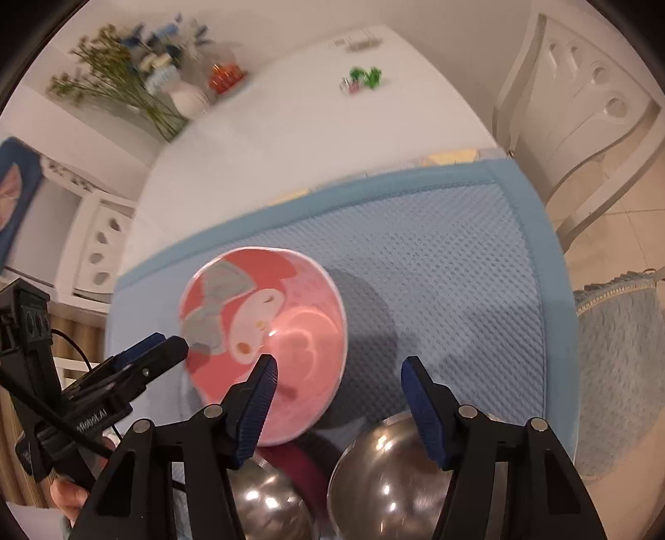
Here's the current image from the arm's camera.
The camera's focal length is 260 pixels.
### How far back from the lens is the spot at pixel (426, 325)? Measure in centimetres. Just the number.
16.6

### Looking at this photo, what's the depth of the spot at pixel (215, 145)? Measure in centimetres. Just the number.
43.0

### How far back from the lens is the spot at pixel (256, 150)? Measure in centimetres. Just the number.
35.2

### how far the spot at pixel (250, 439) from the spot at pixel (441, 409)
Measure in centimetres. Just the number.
6.5

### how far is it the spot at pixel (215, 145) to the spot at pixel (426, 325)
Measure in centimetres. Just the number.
49.0

